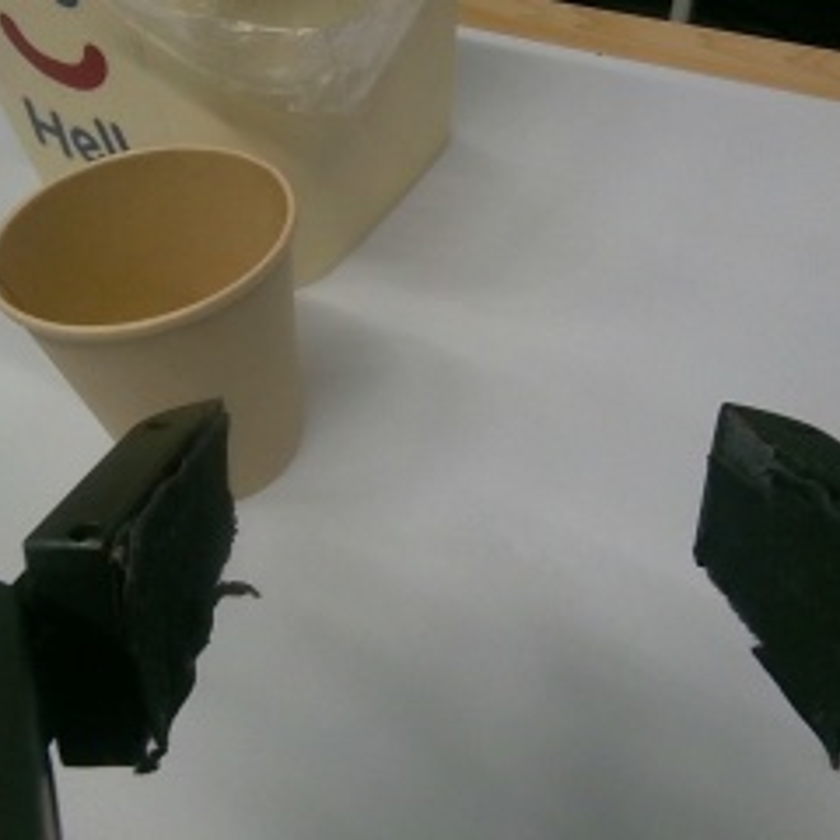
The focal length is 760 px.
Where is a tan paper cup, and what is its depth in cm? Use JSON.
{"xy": [138, 260], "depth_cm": 22.3}
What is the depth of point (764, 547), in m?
0.09
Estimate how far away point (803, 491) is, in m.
0.08
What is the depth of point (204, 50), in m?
0.20
